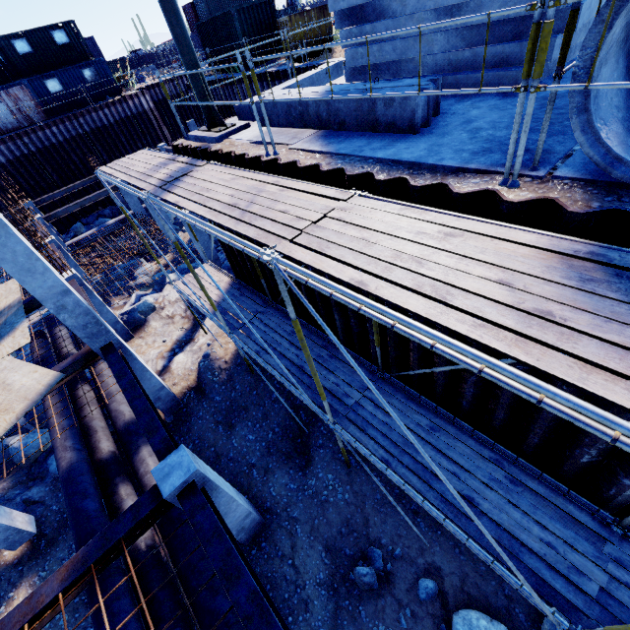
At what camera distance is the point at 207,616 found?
596cm

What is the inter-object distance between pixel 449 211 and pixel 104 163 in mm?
31953

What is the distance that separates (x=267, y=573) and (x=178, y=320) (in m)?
10.9

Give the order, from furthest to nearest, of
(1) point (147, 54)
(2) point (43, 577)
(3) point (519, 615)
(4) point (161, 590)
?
(1) point (147, 54), (2) point (43, 577), (4) point (161, 590), (3) point (519, 615)

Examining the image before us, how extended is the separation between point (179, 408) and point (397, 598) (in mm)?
8041

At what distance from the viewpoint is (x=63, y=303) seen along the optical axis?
7.21 metres

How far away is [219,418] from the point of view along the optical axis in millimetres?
10000

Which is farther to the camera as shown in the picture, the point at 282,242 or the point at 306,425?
the point at 306,425

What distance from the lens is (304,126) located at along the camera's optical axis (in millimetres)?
6133

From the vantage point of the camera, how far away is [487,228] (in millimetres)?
2869

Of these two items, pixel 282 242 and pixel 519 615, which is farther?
pixel 519 615

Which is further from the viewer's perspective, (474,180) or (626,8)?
(474,180)

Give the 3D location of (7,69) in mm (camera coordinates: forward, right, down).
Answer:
(25359, -24765, -19772)

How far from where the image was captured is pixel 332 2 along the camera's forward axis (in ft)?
20.5

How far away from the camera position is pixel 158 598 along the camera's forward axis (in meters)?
6.35

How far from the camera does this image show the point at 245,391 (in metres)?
9.85

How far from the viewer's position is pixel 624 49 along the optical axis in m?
2.71

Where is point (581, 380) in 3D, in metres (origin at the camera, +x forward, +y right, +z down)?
(1.74, 1.47, 0.36)

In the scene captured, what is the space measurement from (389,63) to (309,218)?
4837mm

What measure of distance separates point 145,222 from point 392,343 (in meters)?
20.0

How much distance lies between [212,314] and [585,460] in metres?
8.09

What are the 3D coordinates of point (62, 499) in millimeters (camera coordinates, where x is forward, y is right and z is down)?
(10227, -8197, 5992)

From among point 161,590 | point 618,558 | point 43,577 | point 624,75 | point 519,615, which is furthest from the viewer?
point 43,577
